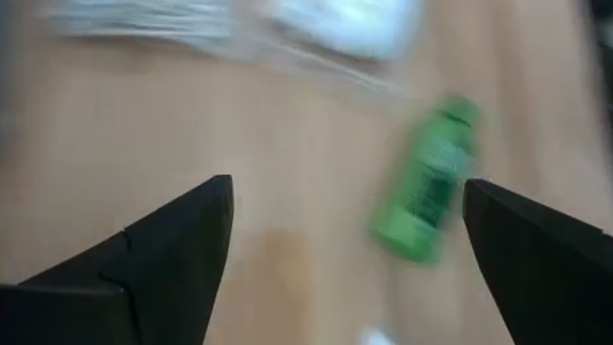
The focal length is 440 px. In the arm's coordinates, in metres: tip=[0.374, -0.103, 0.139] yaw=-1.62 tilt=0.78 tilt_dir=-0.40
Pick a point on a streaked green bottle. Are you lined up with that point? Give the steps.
Streaked green bottle: at (427, 181)
Where the gripper would land if lowered vertically: (252, 242)
Gap right in the picture ≈ 0.087 m
Gap up in the picture ≈ 0.030 m
Picture right, in the arm's axes = (cos(yaw), sin(yaw)) = (cos(-1.62), sin(-1.62)) = (-0.049, -0.999)
Picture up, in the arm's axes = (-sin(yaw), cos(yaw)) = (0.999, -0.049)
Move = gap right · picture right + gap up · picture up = 0.087 · (-0.049, -0.999) + 0.030 · (0.999, -0.049) = (0.026, -0.088) m
Target = tip + move = (0.374, -0.103) + (0.026, -0.088) = (0.400, -0.191) m
Length of the move = √(0.026² + (-0.088)²) = 0.092 m
Lined up (within 0.02 m)? 0.092 ≥ 0.02, so no
